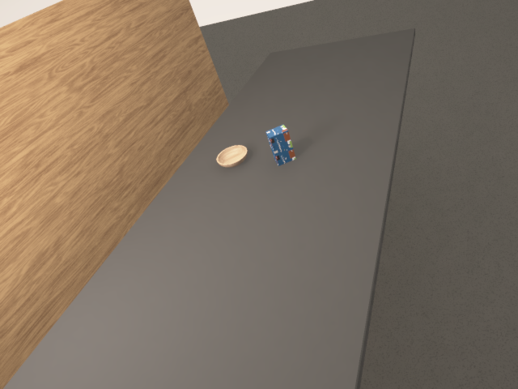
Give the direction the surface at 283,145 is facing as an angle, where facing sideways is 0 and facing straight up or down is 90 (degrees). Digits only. 0
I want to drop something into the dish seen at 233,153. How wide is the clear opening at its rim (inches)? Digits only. 3
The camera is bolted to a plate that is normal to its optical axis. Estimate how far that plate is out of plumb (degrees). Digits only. 38
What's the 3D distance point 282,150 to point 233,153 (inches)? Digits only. 7
